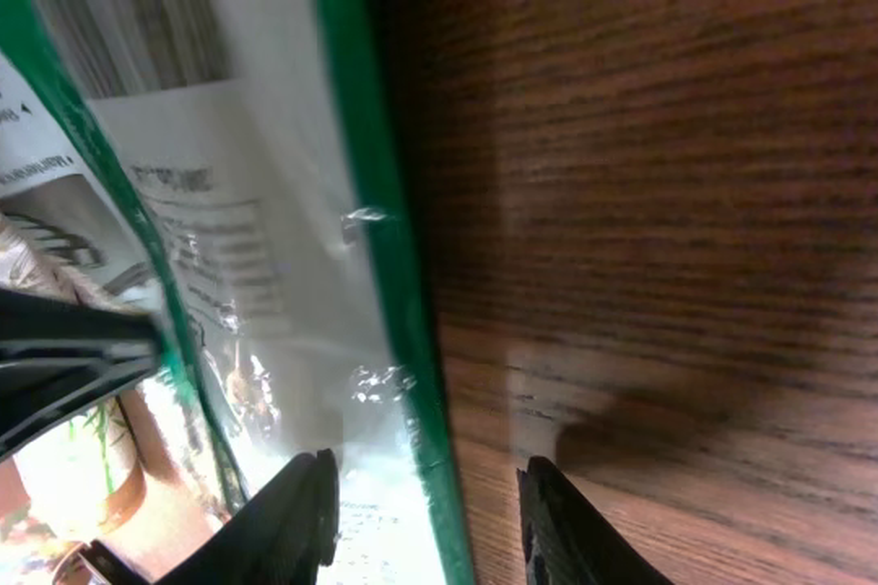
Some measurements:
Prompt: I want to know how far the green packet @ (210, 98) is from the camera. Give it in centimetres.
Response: Looks like 8.0 centimeters.

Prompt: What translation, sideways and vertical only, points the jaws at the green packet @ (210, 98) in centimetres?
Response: Adjust 3.1 centimeters left and 6.4 centimeters up.

